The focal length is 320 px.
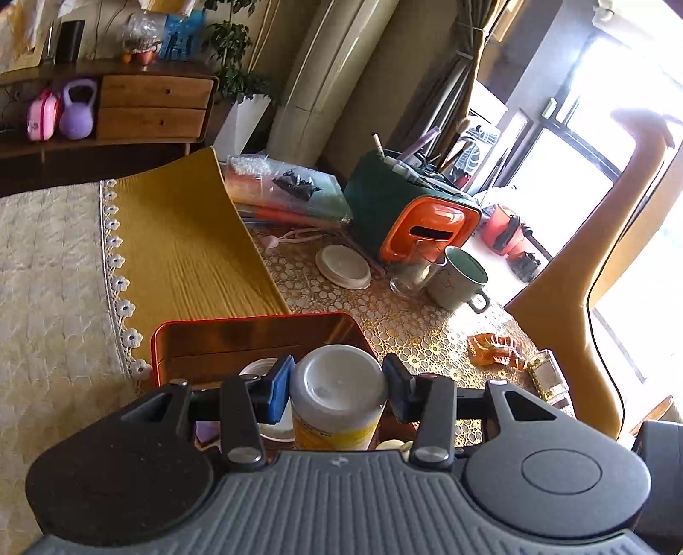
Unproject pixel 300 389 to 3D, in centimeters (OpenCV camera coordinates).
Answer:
(-1.5, 4.1, 11.9)

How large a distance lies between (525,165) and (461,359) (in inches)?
106.67

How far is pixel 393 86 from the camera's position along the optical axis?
1339mm

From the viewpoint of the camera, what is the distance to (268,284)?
0.368 metres

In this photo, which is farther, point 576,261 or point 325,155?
point 325,155

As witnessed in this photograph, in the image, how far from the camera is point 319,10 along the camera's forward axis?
1.109m

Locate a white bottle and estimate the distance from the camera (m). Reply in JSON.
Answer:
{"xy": [337, 401], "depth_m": 0.116}

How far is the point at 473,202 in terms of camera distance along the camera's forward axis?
0.475m

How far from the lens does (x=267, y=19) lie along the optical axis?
1.093m

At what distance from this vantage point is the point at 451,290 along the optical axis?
46.2 cm

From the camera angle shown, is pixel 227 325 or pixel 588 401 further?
pixel 588 401

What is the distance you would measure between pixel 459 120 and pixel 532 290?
0.826 meters

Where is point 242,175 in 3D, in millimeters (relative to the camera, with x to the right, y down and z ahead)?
(-140, -159, 435)

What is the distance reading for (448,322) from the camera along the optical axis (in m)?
0.474

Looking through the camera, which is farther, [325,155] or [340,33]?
[325,155]

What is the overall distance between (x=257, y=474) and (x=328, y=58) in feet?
5.276

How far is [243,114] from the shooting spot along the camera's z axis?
130.8 cm

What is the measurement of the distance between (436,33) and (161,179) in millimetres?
1429
